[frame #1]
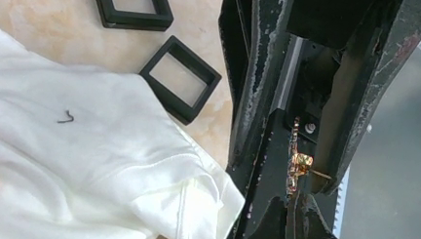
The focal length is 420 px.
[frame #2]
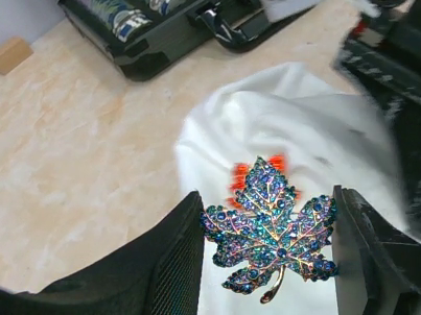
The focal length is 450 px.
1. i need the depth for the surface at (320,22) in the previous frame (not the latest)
It's about 0.186 metres away.
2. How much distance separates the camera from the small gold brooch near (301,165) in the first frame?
Maybe 0.149 metres.
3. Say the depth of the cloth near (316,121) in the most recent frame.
The cloth near (316,121) in the most recent frame sits about 0.324 metres away.
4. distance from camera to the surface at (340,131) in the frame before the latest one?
Close to 0.146 metres.
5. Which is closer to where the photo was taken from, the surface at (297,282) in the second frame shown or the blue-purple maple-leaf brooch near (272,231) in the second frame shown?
Pretty sure it's the blue-purple maple-leaf brooch near (272,231) in the second frame shown.
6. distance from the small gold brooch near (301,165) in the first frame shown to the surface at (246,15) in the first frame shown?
About 0.064 metres, straight-line.
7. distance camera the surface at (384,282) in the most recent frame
Its depth is about 0.079 metres.
